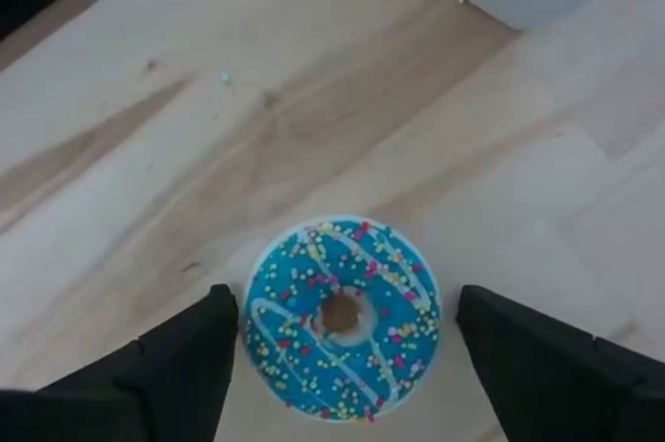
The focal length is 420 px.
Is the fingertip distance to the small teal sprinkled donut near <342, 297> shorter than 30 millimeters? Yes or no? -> Yes.
